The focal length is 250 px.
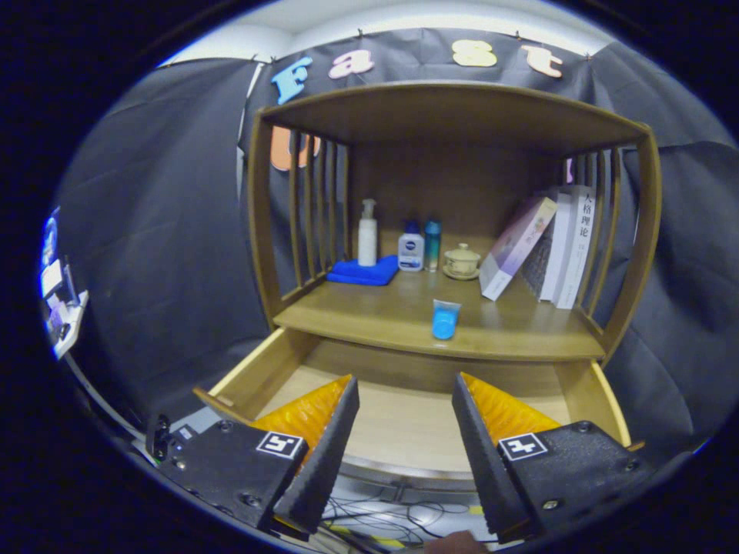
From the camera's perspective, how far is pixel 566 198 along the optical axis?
307mm

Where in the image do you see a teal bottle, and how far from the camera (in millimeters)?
(434,245), 563 millimeters

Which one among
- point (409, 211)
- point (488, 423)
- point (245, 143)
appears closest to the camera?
point (488, 423)

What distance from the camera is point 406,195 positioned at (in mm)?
578

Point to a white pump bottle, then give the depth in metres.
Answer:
(368, 234), 0.588 metres

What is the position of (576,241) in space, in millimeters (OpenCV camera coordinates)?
(351, -73, 311)

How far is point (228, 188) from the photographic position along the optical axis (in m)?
0.944

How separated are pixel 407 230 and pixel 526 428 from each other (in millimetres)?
543

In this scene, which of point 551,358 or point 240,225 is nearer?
point 551,358

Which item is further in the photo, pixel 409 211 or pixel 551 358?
pixel 409 211

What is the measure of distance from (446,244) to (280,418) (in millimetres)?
573

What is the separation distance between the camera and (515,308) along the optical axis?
0.379 metres

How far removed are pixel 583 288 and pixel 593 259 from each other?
6.4cm

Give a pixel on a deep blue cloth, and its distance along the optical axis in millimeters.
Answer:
[364, 271], 537 millimeters

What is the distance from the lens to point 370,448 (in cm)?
26.3

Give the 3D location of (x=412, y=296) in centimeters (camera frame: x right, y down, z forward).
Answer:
(7.9, 4.2, 45.4)

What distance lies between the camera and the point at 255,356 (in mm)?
322

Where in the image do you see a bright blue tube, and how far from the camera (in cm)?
(445,318), 31.4 cm

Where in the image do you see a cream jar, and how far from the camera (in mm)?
(462, 261), 511 mm

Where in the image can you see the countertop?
(529, 330)

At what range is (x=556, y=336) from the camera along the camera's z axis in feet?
0.908

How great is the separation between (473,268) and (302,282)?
1.183ft

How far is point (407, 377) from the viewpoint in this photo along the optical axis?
409 millimetres
